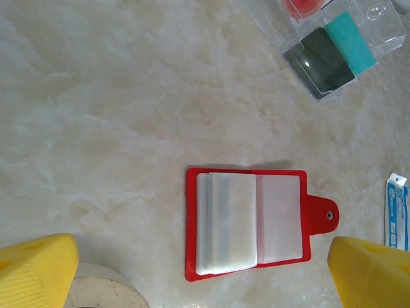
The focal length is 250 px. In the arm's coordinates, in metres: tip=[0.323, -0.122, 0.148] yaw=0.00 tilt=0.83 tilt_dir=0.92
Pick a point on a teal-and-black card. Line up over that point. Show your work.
Teal-and-black card: pixel (330, 54)
Spot straight below the gripper: (110, 221)
Gap right in the image ≈ 0.252 m
Gap up in the image ≈ 0.207 m
Image right, in the arm's axes = (cos(yaw), sin(yaw)) = (cos(0.00), sin(0.00)) = (1.000, 0.000)
Image up, in the arm's axes = (-sin(yaw), cos(yaw)) = (0.000, 1.000)
Move = gap right * image right + gap up * image up = 0.252 * (1.000, 0.000) + 0.207 * (0.000, 1.000) = (0.252, 0.207) m
Goal = tip + move = (0.323, -0.122) + (0.252, 0.207) = (0.575, 0.085) m
Distance to move = sqrt(0.252^2 + 0.207^2) = 0.326 m
Lined up before moving (within 0.02 m)? 0.326 >= 0.02, so no
